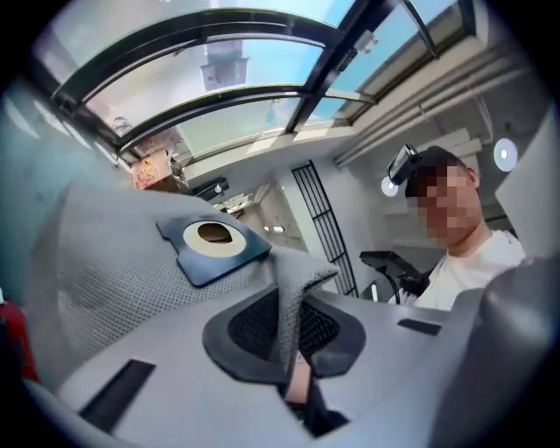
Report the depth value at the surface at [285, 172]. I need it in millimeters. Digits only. 3405
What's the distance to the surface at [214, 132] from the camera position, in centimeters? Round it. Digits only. 148
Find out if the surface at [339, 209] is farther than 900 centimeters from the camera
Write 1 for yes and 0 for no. 0
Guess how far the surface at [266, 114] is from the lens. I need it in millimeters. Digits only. 1552
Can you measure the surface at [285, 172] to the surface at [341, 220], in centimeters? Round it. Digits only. 241
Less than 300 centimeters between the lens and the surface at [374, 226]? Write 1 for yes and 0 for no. 0
